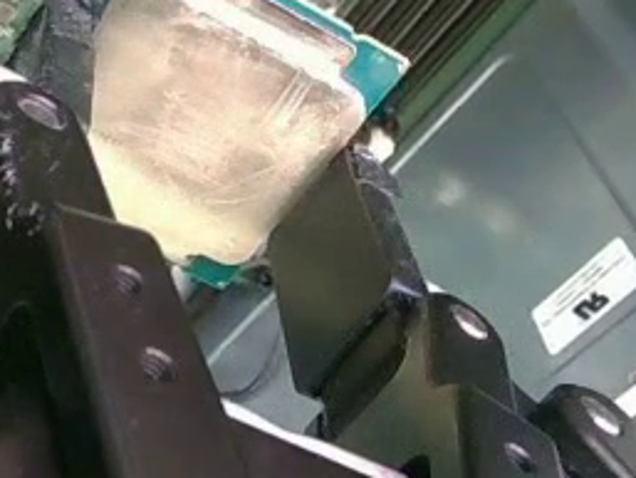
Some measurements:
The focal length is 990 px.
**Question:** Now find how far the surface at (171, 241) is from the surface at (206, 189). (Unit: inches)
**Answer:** 0.5 inches

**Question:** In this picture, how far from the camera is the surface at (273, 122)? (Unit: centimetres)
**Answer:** 14.7 centimetres

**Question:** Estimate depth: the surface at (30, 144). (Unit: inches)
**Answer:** 4.0 inches

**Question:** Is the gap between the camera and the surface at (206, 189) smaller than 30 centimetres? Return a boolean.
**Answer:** True

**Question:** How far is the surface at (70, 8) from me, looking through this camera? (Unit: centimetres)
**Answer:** 13.6 centimetres

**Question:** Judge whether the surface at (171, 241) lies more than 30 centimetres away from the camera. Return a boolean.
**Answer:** False

